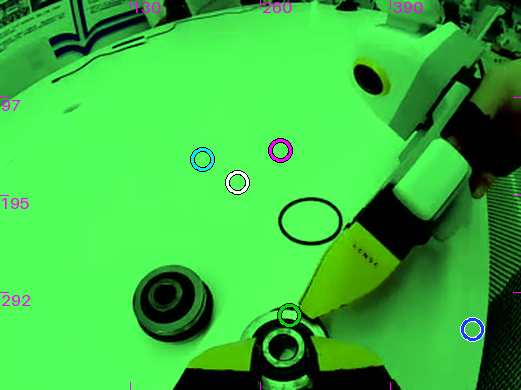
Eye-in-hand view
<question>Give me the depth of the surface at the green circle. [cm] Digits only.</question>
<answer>12.9</answer>
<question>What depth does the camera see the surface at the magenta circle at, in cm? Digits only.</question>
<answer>26.3</answer>
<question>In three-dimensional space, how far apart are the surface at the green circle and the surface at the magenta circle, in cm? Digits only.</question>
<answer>16.6</answer>
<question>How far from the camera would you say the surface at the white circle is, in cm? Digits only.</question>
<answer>23.4</answer>
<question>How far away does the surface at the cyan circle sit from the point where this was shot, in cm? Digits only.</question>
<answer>26.2</answer>
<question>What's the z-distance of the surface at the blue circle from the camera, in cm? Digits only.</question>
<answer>12.3</answer>
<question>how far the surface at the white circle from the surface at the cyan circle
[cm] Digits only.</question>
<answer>5.1</answer>
